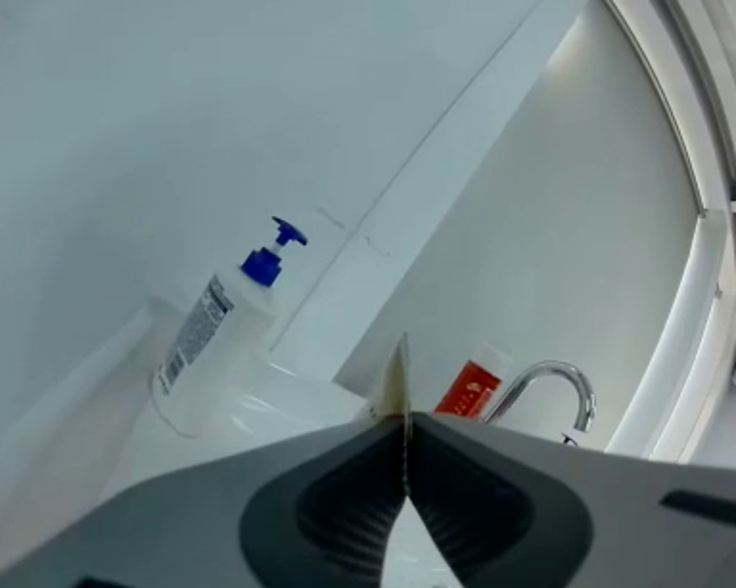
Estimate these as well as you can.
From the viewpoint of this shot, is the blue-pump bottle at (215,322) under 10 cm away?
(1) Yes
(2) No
(2) No
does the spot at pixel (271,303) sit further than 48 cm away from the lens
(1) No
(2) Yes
(1) No
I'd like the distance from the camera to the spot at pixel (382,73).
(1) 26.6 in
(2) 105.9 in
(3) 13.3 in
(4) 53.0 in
(3) 13.3 in
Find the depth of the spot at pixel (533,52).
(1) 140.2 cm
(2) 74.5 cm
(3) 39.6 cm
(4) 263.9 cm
(3) 39.6 cm
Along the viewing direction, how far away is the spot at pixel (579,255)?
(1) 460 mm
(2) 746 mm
(2) 746 mm
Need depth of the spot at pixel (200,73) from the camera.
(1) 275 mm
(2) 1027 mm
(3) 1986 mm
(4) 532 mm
(1) 275 mm
